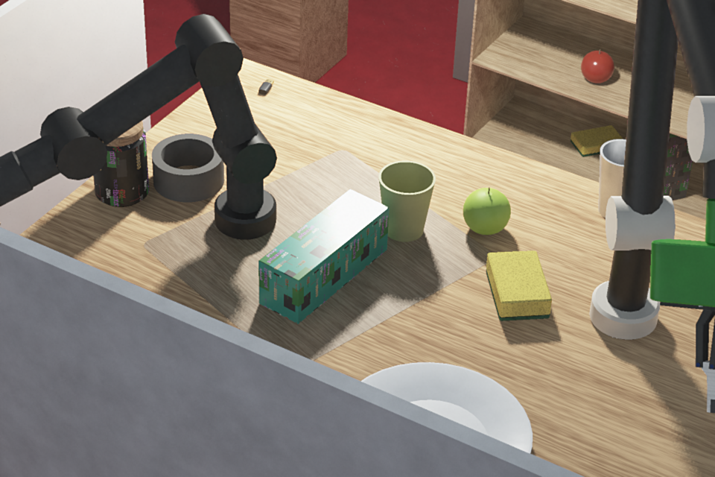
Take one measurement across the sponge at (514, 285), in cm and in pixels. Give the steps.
Real size ≈ 7.4 cm
Edges: (490, 287), (547, 284)
Size in pixels = √((547 - 490)² + (287 - 284)²) = 57 px
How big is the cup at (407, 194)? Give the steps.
Real size ≈ 11.0 cm
Edges: (407, 161), (407, 241)
Size in pixels = 241 - 161 = 80 px
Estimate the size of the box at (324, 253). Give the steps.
Real size ≈ 21.5 cm
Edges: (262, 305), (383, 205)
Size in pixels = √((383 - 262)² + (305 - 205)²) = 157 px
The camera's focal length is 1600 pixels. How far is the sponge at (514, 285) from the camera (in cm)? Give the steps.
Depth = focal length × real size / size in pixels = 1600 × 7.4 / 57 = 207.7 cm
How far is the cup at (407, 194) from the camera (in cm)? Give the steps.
Depth = focal length × real size / size in pixels = 1600 × 11.0 / 80 = 220.0 cm
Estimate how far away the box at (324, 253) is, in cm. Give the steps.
Depth = focal length × real size / size in pixels = 1600 × 21.5 / 157 = 219.1 cm
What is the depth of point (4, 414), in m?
1.838
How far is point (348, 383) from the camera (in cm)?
151.0
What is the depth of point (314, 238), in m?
2.093
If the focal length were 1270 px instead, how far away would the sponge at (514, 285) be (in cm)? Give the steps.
Depth = focal length × real size / size in pixels = 1270 × 7.4 / 57 = 164.9 cm
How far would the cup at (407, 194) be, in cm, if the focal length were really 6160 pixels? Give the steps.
Depth = focal length × real size / size in pixels = 6160 × 11.0 / 80 = 847.0 cm
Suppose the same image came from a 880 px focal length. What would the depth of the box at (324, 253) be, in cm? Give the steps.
Depth = focal length × real size / size in pixels = 880 × 21.5 / 157 = 120.5 cm
